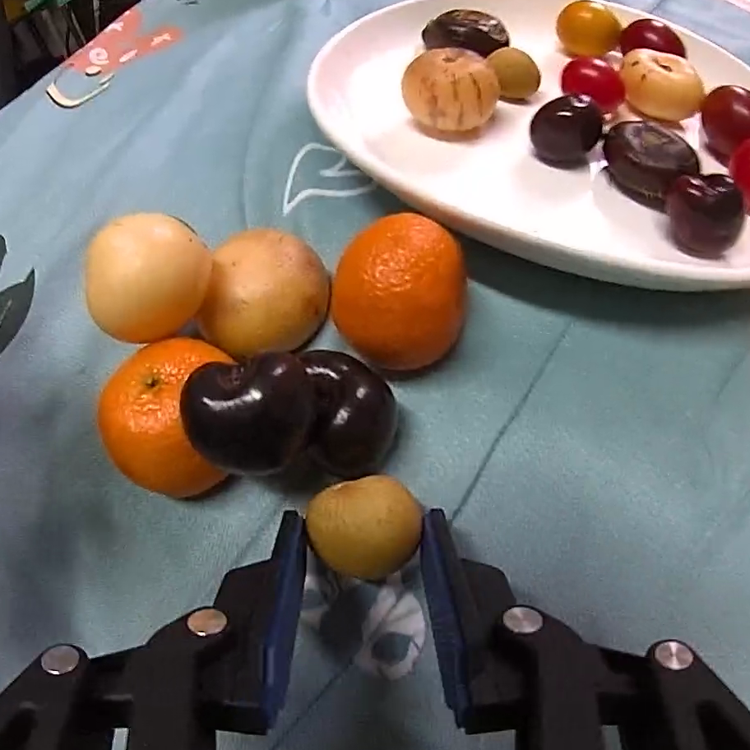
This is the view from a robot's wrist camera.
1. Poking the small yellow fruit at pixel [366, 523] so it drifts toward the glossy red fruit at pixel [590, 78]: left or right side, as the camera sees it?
Left.
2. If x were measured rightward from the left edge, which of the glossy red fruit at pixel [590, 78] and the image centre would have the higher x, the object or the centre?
The object.
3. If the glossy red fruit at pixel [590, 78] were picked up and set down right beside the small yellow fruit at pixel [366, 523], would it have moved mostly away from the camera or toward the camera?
Toward the camera.
